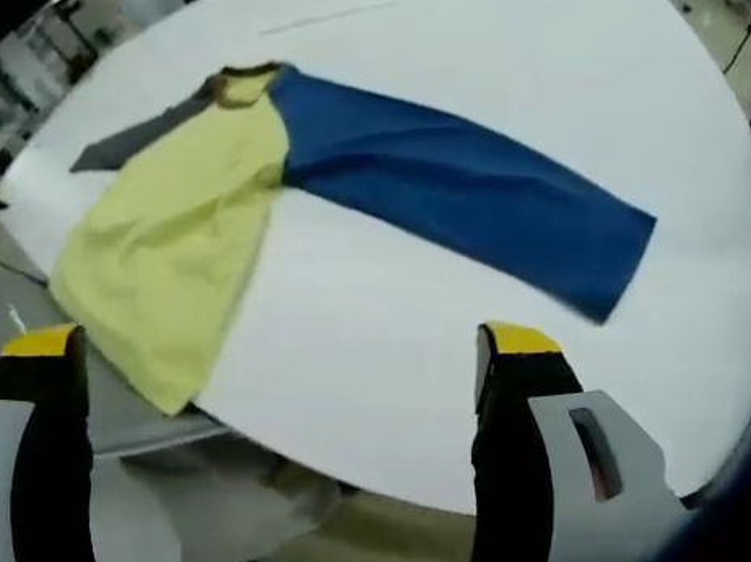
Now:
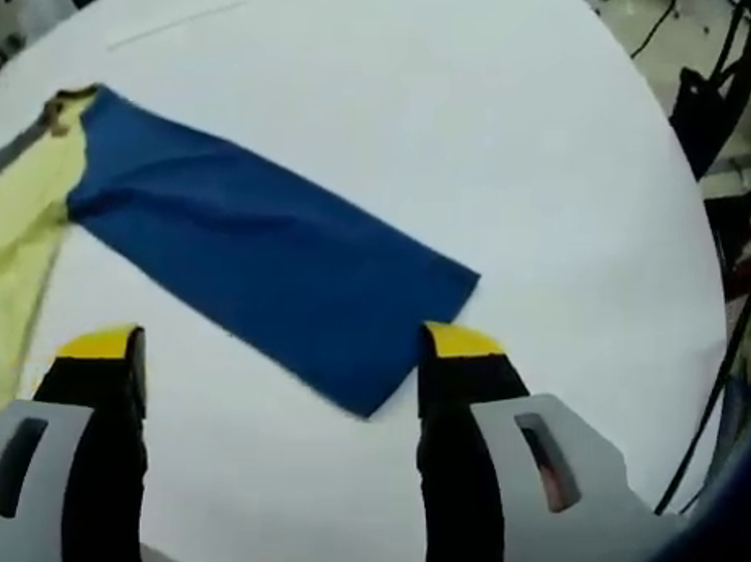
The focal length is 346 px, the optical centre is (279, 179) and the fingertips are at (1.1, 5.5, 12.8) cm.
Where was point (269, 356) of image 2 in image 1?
[530, 284]
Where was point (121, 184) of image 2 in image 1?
[350, 150]
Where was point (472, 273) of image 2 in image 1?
[649, 219]
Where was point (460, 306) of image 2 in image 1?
[645, 244]
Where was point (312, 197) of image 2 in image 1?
[539, 162]
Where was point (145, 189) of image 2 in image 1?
[390, 154]
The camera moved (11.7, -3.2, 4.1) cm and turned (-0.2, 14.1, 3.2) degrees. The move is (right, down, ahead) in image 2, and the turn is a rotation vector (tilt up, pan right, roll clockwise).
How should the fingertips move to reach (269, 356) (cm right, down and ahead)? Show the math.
Match in image 1: (530, 284)
Lens distortion: too large to triangulate
Depth ≈ 15.5 cm
Right of the camera ≈ -0.5 cm
Down from the camera ≈ 8.8 cm
From the fingertips = (right, down, depth) - fingertips = (-0.5, 8.8, 15.5) - (1.1, 5.5, 12.8) = (-1.6, 3.3, 2.7) cm
Between the fingers? no
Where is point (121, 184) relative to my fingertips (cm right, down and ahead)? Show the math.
Match in image 1: (350, 150)
Lens distortion: too large to triangulate
Depth ≈ 26.9 cm
Right of the camera ≈ -13.3 cm
Down from the camera ≈ 0.4 cm
From the fingertips = (right, down, depth) - fingertips = (-13.3, 0.4, 26.9) - (1.1, 5.5, 12.8) = (-14.4, -5.1, 14.1) cm
Between the fingers? no
